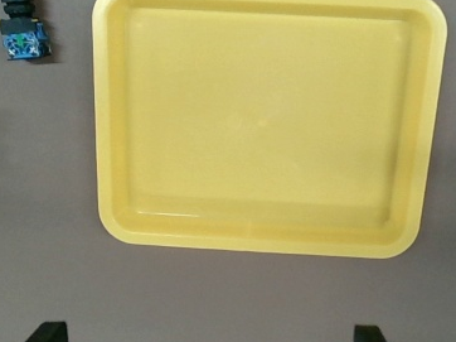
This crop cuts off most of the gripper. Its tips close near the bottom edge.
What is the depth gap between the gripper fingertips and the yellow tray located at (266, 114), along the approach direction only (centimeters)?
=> roughly 35.4 cm
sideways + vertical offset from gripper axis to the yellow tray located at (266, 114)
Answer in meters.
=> 0.032 m right / 0.066 m up
